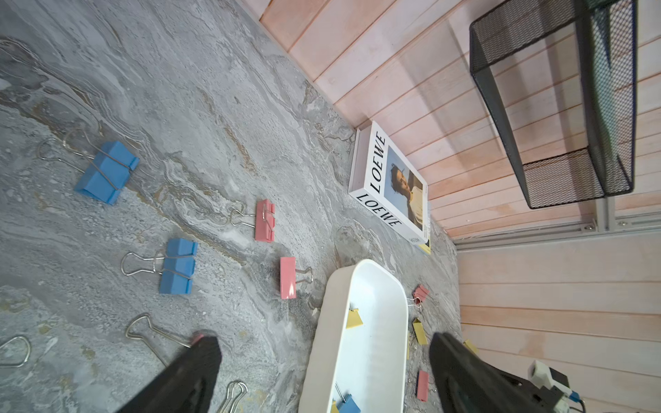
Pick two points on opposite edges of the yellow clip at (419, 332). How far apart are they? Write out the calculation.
True size ~ 5.7 cm
Edge pixels: (415, 319), (424, 344)
Size in the image = sqrt((424 - 415)**2 + (344 - 319)**2) = 27 px
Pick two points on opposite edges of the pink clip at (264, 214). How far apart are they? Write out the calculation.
True size ~ 5.1 cm
Edge pixels: (264, 241), (265, 199)
Size in the image = sqrt((265 - 264)**2 + (241 - 199)**2) = 42 px
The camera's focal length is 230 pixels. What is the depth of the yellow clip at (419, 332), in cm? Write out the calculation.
Depth = focal length * true size / size in the image = 230 * 5.7 / 27 = 48.6 cm
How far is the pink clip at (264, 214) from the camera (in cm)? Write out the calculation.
Depth = focal length * true size / size in the image = 230 * 5.1 / 42 = 27.9 cm
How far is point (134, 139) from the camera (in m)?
0.237
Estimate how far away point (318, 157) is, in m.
0.419
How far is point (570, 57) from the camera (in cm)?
37.5
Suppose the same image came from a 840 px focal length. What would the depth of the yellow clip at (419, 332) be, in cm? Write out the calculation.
Depth = focal length * true size / size in the image = 840 * 5.7 / 27 = 177.3 cm
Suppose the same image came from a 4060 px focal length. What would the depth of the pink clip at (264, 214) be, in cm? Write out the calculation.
Depth = focal length * true size / size in the image = 4060 * 5.1 / 42 = 493.0 cm
